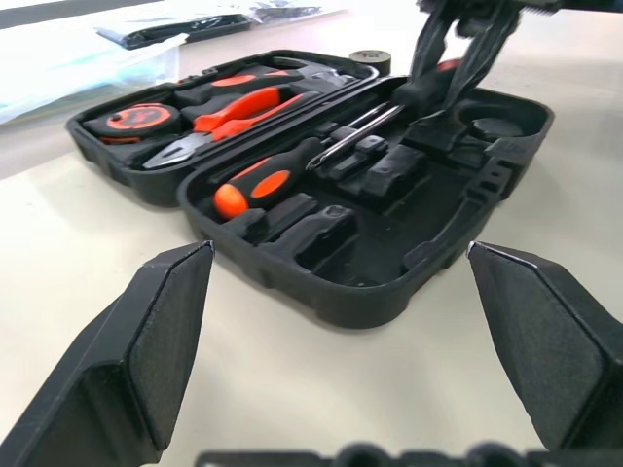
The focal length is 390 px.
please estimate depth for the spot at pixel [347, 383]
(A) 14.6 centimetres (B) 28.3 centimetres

A

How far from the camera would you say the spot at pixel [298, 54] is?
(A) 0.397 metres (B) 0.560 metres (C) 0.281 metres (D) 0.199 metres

A

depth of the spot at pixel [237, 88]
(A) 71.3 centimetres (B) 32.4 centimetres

B

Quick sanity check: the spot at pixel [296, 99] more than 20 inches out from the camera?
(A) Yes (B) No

B

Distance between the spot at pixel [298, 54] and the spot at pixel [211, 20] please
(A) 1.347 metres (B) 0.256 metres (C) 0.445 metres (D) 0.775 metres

B

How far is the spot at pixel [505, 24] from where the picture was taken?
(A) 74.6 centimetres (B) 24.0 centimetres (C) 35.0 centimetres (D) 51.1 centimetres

B

